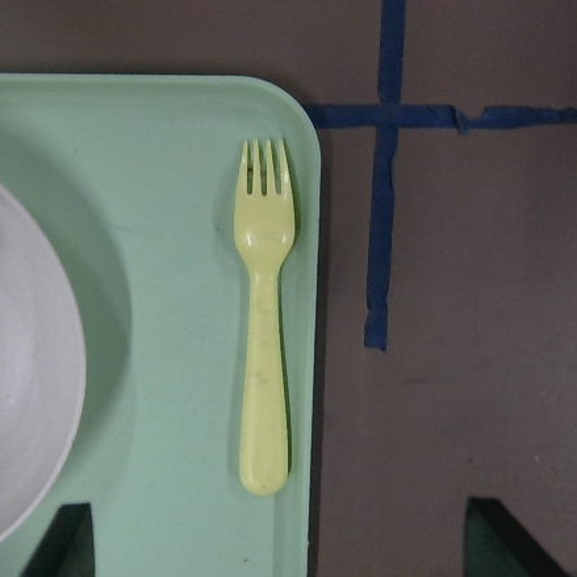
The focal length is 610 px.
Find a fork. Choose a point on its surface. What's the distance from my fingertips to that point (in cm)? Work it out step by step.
Where the fingertips would meet: pixel (275, 515), depth ≈ 16.0 cm
Fork: pixel (263, 213), depth ≈ 26.0 cm
Ahead = object depth − fingertip depth = 26.0 − 16.0 = 10.0 cm
Right of the fingertips ≈ 0.2 cm
Down from the fingertips ≈ -9.3 cm
Total distance = √(ahead² + right² + down²) = √(10.0² + 0.2² + (-9.3)²) = 13.7 cm
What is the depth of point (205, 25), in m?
0.258
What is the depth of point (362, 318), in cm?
27.8
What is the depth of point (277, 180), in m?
0.263
